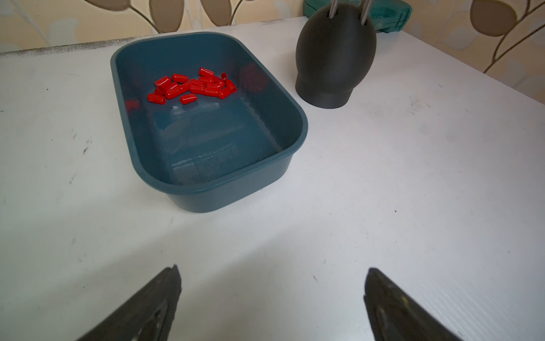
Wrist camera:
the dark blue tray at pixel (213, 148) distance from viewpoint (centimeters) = 24.6
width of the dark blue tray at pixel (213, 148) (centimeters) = 16.4
